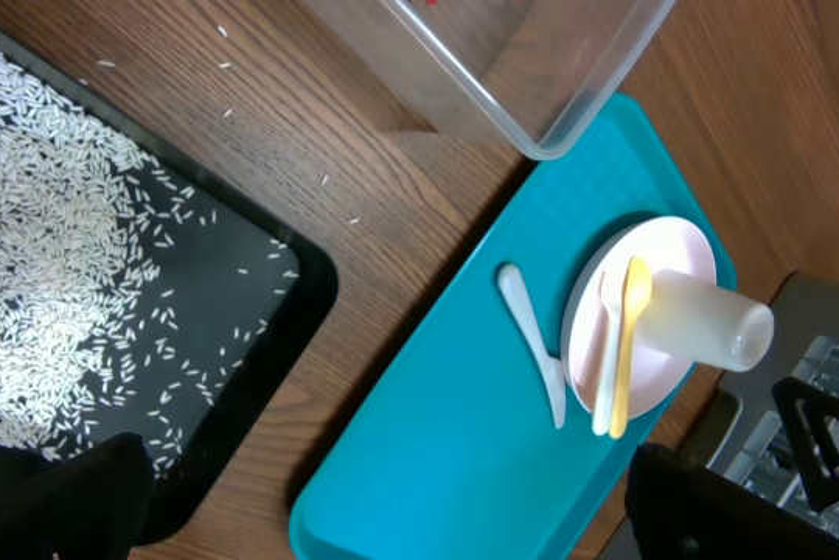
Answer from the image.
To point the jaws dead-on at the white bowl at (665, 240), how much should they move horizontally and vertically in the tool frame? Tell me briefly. Go 237 mm right and 87 mm down.
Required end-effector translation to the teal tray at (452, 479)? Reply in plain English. 51 mm right, 252 mm down and 226 mm forward, relative to the hand.
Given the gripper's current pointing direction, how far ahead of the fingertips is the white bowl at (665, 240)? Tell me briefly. Around 334 mm to go.
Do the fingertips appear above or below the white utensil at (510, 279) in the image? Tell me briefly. In the image, the fingertips are below the white utensil at (510, 279).
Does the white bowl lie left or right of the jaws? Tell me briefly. It's right for the white bowl.
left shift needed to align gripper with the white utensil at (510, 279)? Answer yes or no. no
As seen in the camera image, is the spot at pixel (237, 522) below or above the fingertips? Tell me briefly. In the camera image, the spot at pixel (237, 522) is below the fingertips.
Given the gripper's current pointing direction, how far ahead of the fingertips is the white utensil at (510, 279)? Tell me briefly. 261 mm more.
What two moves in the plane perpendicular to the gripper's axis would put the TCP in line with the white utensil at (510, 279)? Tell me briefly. The gripper should go 88 mm right and 89 mm down.
